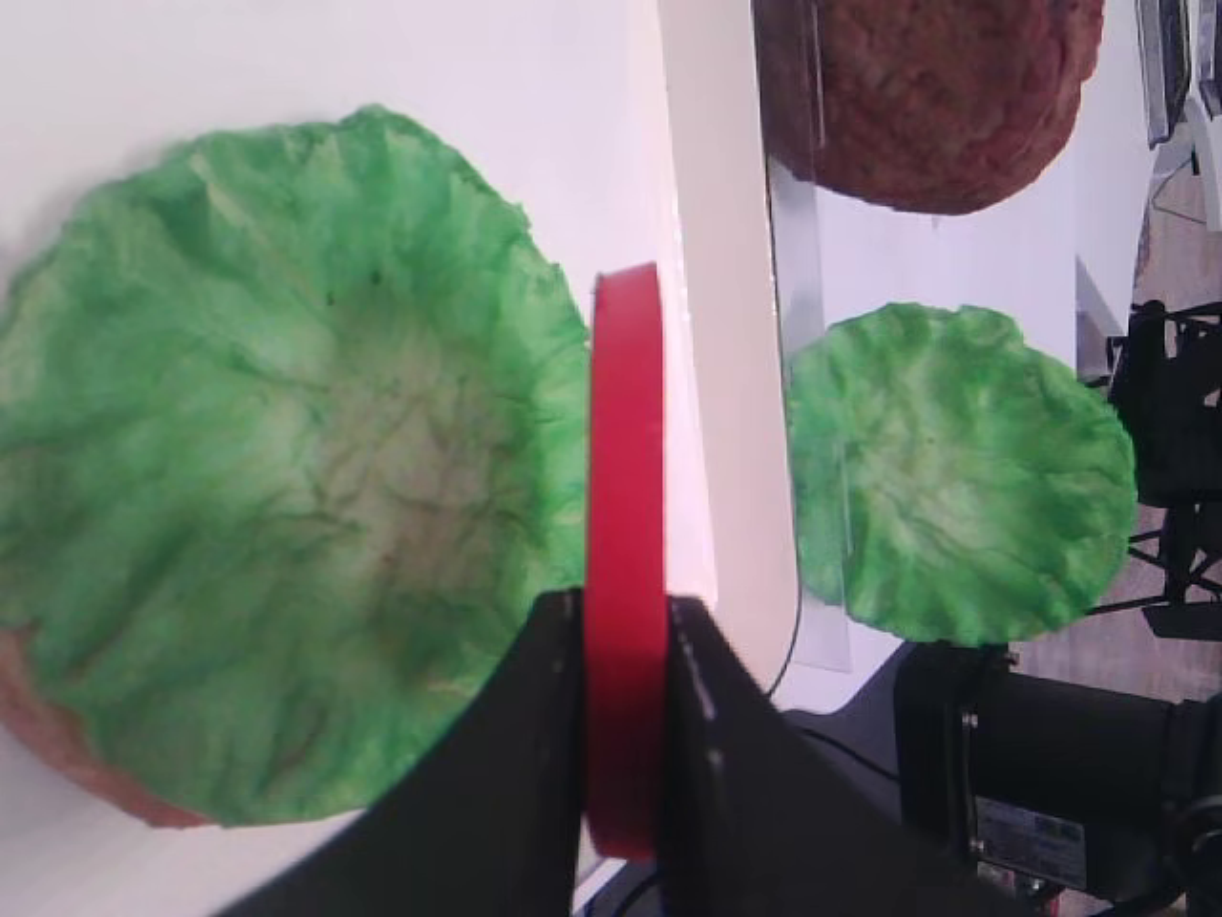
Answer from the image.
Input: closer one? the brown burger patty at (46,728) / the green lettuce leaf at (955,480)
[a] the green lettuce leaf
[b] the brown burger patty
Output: b
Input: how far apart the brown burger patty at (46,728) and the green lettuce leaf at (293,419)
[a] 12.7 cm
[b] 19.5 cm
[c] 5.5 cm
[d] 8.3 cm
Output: c
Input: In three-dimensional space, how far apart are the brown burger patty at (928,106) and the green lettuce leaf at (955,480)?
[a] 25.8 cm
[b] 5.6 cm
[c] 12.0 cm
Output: c
